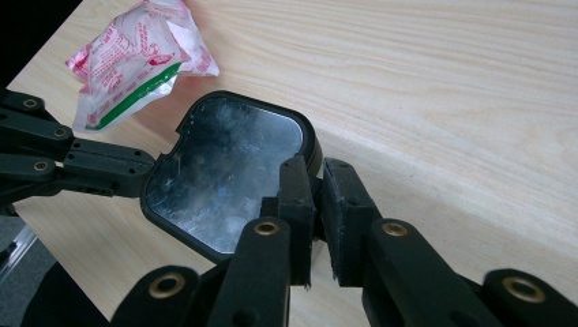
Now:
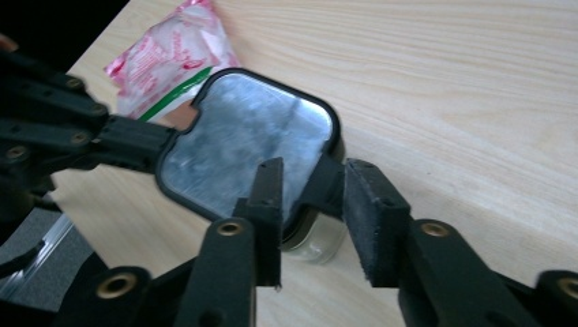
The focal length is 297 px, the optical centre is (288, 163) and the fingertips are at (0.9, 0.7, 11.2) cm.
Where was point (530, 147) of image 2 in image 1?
[514, 148]
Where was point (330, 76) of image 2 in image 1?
[309, 72]
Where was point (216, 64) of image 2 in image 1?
[185, 60]
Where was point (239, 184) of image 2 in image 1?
[211, 204]
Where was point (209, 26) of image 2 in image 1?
[179, 17]
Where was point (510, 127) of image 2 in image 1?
[493, 127]
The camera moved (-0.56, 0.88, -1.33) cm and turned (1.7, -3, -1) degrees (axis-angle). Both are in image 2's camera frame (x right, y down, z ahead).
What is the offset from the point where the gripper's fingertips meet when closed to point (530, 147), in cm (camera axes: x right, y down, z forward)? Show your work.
Same point in image 1: (514, 148)
Lens distortion: small
Corrected for the turn = (514, 148) rotated by (-1.7, 3, 1) degrees = (540, 161)
Parallax in y = 161 − 147 = 14 px
Pixels from centre = 161 − 163 = -2 px
Depth = (focal length × move down − pixels from centre × move ahead) / parallax = (297 × 0.88 − (-2) × (-1.33)) / 14 = (261.36 − 2.66) / 14 = 258.7 / 14 = 18.5 cm
Right of the camera ≈ 15.3 cm
Down from the camera ≈ -1.0 cm
From the fingertips = (right, down, depth) − fingertips = (15.3, -1.0, 18.5) − (0.9, 0.7, 11.2) = (14.4, -1.7, 7.3) cm
Between the fingers? no
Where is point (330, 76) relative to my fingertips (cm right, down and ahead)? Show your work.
Same point in image 1: (309, 72)
Lens distortion: small
Corrected for the turn = (309, 72) rotated by (-1.7, 3, 1) degrees = (326, 82)
Parallax in y = 82 − 76 = 6 px, too small to triangulate
Depth by eye ≈ 26.5 cm
Right of the camera = (x − centre x) × depth / focal length = (330 − 288) × 26.5 / 297 = 3.7 cm
Down from the camera = (y − centre y) × depth / focal length = (76 − 163) × 26.5 / 297 = -7.8 cm
From the fingertips = (right, down, depth) − fingertips = (3.7, -7.8, 26.5) − (0.9, 0.7, 11.2) = (2.8, -8.5, 15.3) cm
Between the fingers? no
